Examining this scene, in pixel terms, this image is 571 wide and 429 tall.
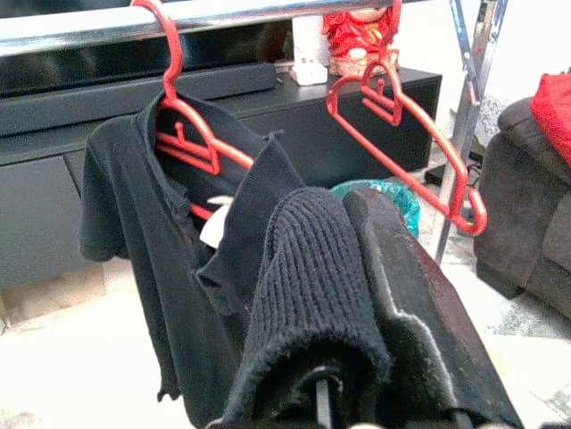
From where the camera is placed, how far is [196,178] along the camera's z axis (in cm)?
32.1

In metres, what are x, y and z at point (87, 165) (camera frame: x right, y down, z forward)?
(-0.230, -0.049, 0.408)

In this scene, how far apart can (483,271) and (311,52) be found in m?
0.858

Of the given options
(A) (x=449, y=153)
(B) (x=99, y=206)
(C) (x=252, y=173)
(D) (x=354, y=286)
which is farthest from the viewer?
(B) (x=99, y=206)

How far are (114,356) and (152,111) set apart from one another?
34.40 inches

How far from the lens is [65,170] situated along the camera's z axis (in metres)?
0.824

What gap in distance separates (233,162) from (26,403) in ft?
3.107

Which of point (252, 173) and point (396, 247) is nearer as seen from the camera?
point (396, 247)

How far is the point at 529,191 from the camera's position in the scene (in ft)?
2.911

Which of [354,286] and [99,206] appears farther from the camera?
[99,206]

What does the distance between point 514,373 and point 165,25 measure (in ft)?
3.298

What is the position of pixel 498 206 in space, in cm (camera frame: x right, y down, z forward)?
(56.2, -0.7, 96.7)

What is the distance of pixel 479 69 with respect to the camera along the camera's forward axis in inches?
18.02

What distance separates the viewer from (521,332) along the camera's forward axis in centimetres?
93.8

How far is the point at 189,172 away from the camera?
12.66 inches

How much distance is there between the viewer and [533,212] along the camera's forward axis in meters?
0.886

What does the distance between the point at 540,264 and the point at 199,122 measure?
3.152 feet

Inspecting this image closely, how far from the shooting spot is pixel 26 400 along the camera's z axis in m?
0.855

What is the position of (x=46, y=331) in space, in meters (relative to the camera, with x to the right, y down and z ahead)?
(-0.696, 0.352, 1.021)

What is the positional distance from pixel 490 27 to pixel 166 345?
618 mm

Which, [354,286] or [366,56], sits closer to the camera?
[354,286]

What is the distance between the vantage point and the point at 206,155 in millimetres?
300

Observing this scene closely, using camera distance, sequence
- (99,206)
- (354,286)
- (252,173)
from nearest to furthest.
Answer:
(354,286), (252,173), (99,206)
